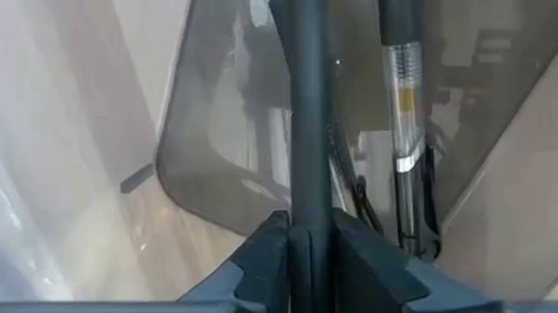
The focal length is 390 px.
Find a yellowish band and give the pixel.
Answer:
(403, 95)

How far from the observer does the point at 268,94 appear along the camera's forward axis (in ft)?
0.51

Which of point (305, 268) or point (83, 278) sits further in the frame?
point (83, 278)

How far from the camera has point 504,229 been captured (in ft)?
0.50

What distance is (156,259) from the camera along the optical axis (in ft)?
0.66

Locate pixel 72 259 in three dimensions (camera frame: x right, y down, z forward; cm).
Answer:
(-11.6, 5.8, 21.4)

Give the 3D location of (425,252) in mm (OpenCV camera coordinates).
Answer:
(53, 35, 141)

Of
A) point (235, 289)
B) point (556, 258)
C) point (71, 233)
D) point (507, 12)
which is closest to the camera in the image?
point (235, 289)

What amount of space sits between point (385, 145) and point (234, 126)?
6.1 centimetres

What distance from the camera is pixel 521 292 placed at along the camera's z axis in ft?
0.53

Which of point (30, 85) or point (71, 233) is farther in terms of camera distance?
point (71, 233)

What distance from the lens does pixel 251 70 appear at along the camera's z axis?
0.500 ft

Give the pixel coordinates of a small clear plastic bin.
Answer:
[181, 167]

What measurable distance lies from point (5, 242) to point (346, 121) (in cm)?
20.9

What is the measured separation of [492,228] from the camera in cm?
15.5

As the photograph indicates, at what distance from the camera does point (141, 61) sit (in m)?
0.16

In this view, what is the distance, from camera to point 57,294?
0.23 metres

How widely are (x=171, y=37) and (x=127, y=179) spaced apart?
0.07 m

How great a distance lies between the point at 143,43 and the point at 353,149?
9.6cm

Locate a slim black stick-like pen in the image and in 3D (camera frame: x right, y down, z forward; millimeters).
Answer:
(309, 95), at (6, -13, 85)
